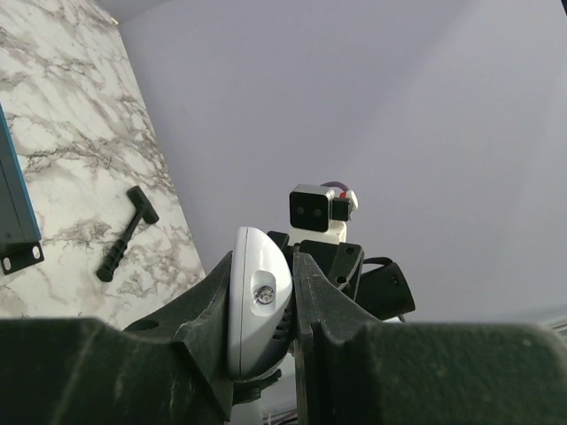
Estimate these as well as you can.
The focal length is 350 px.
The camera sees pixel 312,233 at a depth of 35.1 cm.
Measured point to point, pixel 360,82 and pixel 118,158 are 54.8 cm apart.
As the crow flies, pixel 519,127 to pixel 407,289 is 63.3 cm.
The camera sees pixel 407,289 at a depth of 36.1 cm.
